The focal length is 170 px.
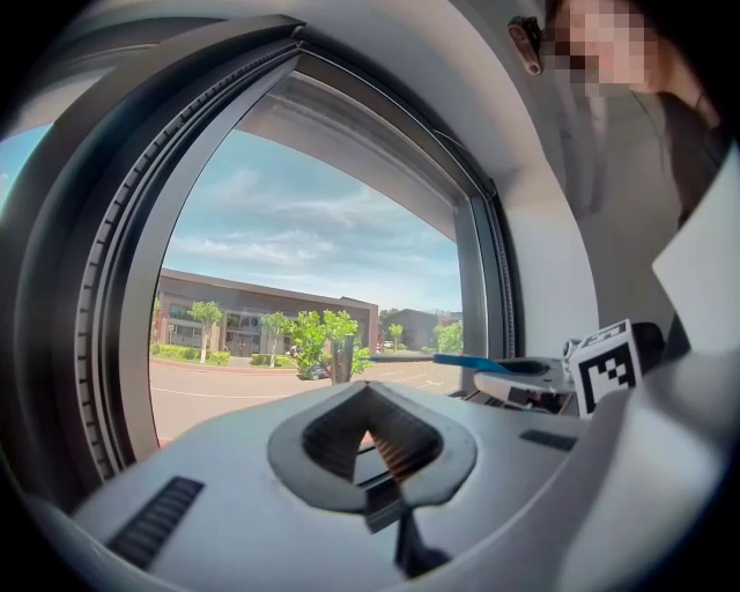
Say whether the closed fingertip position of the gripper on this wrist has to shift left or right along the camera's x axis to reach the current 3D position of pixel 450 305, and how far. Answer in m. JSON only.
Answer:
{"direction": "right", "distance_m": 0.279}

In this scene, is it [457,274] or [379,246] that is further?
[457,274]

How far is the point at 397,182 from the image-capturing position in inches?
19.45

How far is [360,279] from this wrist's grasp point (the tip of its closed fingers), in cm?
32.6

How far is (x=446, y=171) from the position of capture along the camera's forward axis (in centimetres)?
51.2

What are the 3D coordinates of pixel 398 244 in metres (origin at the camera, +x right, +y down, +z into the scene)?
(0.087, -0.151, 0.490)

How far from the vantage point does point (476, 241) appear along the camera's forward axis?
619 millimetres

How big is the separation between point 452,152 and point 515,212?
0.394 metres

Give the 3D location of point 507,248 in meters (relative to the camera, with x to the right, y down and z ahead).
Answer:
(0.528, -0.185, 0.549)

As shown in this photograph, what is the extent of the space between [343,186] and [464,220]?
533 millimetres

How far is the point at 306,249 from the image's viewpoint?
1.170ft

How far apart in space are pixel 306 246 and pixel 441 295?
17.35 inches

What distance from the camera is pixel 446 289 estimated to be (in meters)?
0.577

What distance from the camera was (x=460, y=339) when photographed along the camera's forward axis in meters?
0.593

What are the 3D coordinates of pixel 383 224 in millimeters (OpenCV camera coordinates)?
(42, -201, 467)

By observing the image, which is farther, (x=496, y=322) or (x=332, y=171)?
(x=496, y=322)

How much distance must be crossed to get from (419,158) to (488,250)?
16.56 inches

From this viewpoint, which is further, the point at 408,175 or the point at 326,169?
the point at 408,175

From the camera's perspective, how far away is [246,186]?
28.9 cm

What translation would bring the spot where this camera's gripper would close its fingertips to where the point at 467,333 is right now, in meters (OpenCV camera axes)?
(0.372, 0.089, 0.497)

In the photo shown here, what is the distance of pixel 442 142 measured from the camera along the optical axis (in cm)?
36.6

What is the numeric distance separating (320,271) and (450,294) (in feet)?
1.478

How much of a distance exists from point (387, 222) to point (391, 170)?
0.189 m

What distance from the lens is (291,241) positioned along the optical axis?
339mm

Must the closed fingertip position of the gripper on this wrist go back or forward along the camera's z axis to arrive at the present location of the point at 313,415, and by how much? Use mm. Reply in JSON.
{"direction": "back", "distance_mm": 45}
